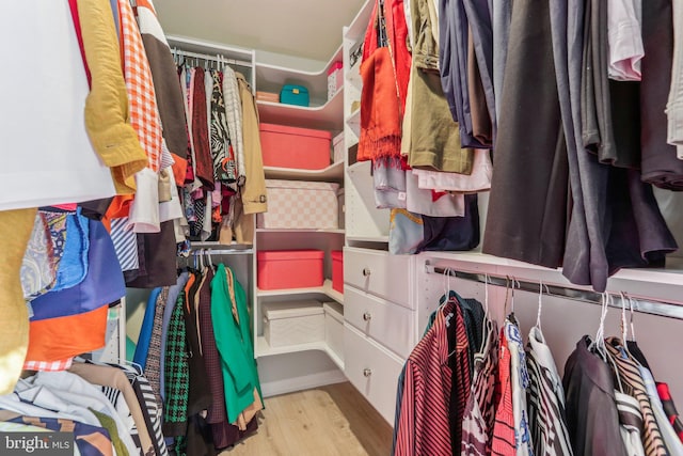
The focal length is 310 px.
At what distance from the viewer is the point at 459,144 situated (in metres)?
0.76

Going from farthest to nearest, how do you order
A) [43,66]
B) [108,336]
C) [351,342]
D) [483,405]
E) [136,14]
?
[351,342]
[108,336]
[136,14]
[483,405]
[43,66]

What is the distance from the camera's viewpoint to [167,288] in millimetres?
1482

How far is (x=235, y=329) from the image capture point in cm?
161

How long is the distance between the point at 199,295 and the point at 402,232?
1.10 meters

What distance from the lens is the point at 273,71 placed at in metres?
1.87

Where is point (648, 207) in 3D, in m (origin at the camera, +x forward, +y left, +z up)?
(0.43, -0.43, 0.03)

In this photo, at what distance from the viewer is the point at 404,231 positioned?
1.01 m

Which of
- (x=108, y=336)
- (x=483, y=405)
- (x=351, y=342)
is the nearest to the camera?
(x=483, y=405)

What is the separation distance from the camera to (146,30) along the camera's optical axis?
0.85 m

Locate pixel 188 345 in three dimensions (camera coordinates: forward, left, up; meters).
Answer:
(1.46, 0.72, -0.55)

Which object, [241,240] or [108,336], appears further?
[241,240]

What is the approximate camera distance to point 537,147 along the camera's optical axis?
1.65 feet

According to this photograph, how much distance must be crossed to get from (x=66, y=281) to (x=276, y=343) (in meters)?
1.39

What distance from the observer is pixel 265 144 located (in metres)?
1.83

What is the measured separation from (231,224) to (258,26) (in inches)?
46.1

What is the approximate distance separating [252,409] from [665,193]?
5.89ft

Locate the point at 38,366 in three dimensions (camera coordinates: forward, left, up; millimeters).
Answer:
(554, 542, -249)

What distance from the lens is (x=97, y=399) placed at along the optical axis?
2.64ft

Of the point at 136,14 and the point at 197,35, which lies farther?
the point at 197,35

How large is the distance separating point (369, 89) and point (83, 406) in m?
1.19

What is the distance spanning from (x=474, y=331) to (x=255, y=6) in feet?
6.09

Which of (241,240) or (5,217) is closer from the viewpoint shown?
(5,217)
